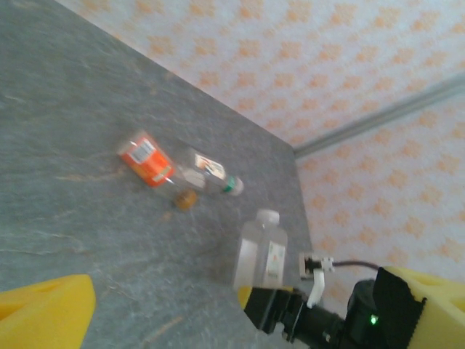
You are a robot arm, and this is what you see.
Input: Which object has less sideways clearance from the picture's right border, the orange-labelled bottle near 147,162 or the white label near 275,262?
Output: the white label
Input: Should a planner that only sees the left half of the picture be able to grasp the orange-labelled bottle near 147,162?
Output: yes
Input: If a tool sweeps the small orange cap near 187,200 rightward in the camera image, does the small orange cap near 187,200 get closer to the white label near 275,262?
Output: yes
